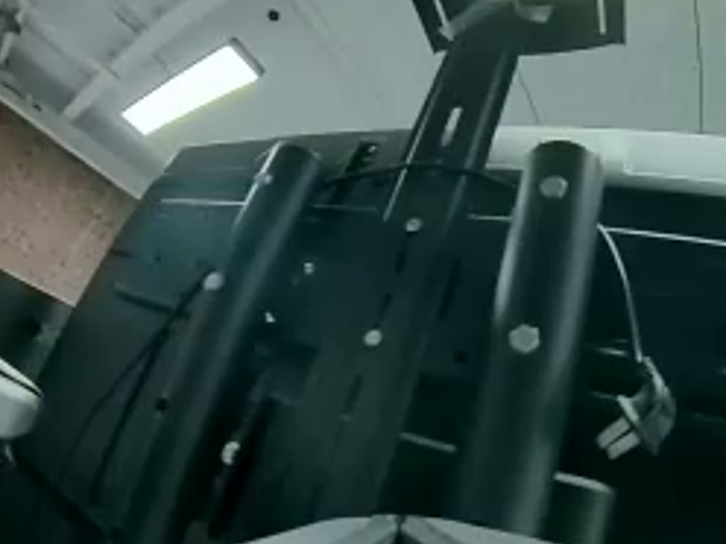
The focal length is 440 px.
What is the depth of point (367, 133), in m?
0.594
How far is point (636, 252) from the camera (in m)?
0.257
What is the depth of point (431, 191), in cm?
32.1
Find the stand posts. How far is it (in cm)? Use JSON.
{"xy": [528, 314], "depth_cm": 21.2}
